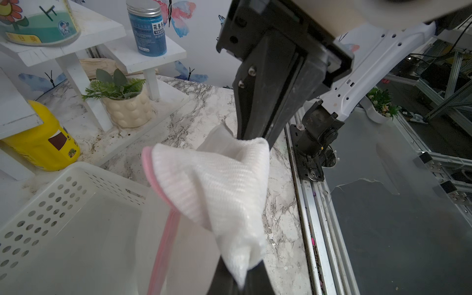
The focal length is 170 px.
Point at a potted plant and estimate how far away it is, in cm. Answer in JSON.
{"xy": [125, 97], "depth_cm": 37.3}
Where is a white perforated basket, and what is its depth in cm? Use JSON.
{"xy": [69, 241], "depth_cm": 28.1}
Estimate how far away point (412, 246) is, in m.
0.40
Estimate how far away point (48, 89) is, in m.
0.49
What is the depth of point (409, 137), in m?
0.69
